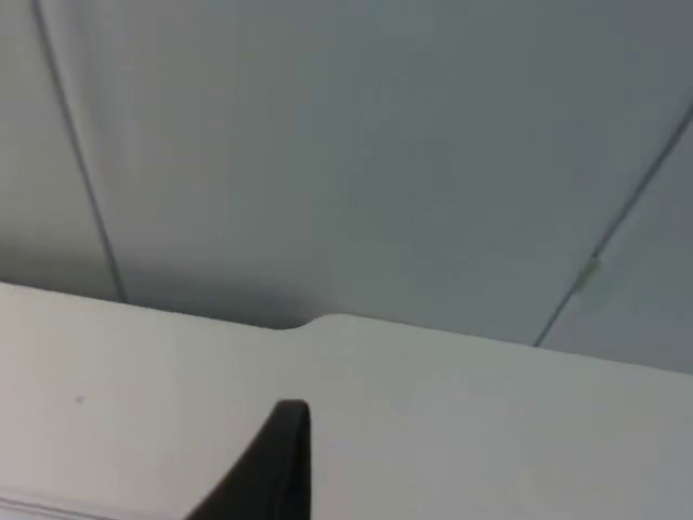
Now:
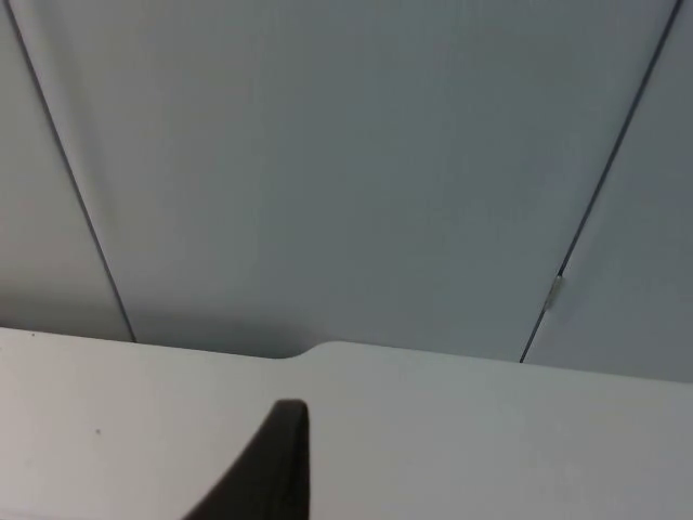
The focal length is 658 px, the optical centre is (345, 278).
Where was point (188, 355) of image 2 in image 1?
[182, 322]
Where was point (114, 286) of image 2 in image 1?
[103, 243]
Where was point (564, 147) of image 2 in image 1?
[619, 113]
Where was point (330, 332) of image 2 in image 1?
[335, 304]
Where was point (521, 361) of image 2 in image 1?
[538, 344]
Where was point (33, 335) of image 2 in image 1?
[14, 291]
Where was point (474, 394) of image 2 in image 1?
[487, 379]
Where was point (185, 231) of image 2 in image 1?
[183, 186]
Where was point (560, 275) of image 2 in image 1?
[595, 257]
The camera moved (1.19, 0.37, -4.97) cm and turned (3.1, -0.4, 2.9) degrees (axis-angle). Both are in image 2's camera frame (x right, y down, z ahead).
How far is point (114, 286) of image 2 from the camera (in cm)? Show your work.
Match in image 1: (103, 243)
Lens distortion: small
With the camera's turn undone = (103, 243) rotated by (-3.1, 0.4, -2.9) degrees = (108, 291)
Disparity in x = 108 − 114 = -6 px, too small to triangulate
Depth ≈ 65.2 cm
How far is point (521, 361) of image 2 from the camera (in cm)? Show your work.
Match in image 1: (538, 344)
Lens distortion: small
With the camera's turn undone = (538, 344) rotated by (-3.1, 0.4, -2.9) degrees = (548, 370)
Disparity in x = 548 − 521 = 27 px
Pixels from centre = 548 − 345 = 203 px
Depth = (focal length × move right − pixels from centre × move ahead) / disparity = (658 × 1.19 − 203 × (-4.97)) / 27 = (783.02 − (-1008.91)) / 27 = 1791.93 / 27 = 66.4 cm
